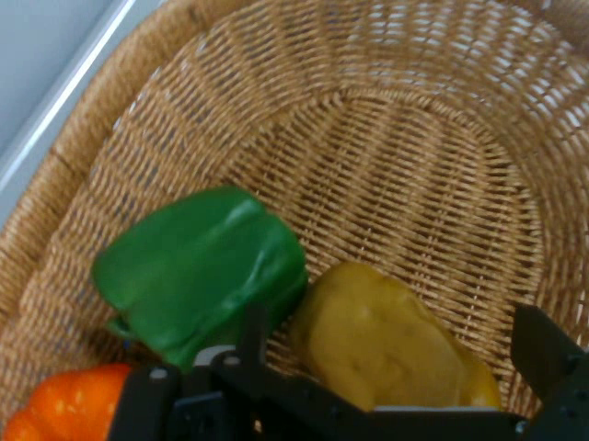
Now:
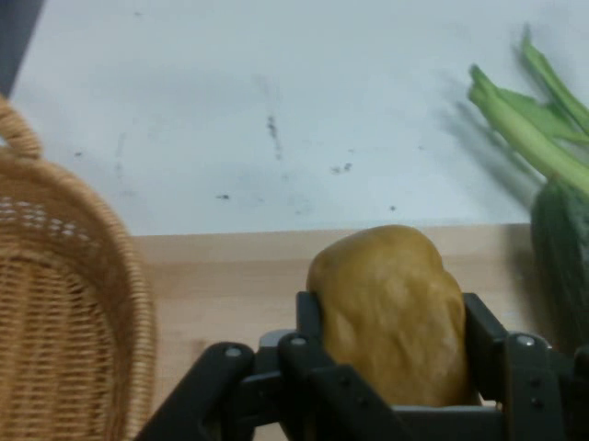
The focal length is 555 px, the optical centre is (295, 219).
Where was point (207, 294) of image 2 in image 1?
out of view
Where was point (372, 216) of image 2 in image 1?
out of view
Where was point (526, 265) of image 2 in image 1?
out of view
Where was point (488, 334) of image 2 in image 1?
on the gripper
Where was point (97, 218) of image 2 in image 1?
out of view
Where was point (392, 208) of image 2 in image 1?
out of view
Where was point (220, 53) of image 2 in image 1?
out of view
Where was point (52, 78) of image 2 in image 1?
out of view
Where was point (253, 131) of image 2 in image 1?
out of view
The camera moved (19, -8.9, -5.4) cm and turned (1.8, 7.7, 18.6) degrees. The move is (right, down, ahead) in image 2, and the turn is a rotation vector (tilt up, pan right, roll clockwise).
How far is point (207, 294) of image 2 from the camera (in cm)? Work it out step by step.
In image 1: out of view, so can't triangulate
Estimated depth ≈ 35.2 cm
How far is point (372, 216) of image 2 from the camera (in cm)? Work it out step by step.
In image 1: out of view, so can't triangulate
Estimated depth ≈ 36.8 cm
